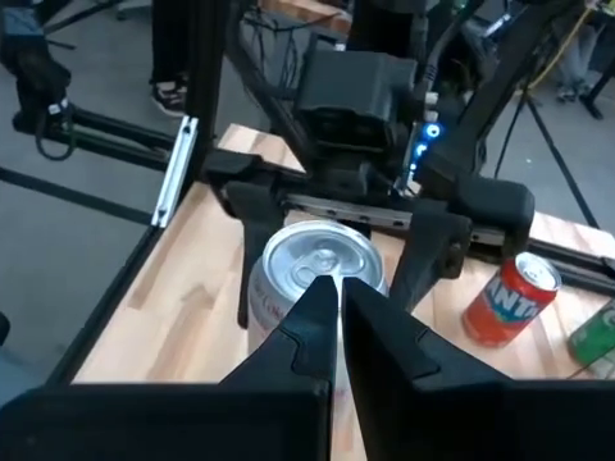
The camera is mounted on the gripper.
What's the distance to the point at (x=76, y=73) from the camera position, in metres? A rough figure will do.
Maybe 2.30 metres.
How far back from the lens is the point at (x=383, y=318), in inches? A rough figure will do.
3 inches from the camera.
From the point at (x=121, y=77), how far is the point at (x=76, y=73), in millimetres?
Looks like 232 millimetres.
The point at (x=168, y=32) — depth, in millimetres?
Around 1981 millimetres.
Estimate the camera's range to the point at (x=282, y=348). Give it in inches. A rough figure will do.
Depth: 3 inches.
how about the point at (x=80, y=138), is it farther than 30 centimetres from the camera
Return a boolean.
True
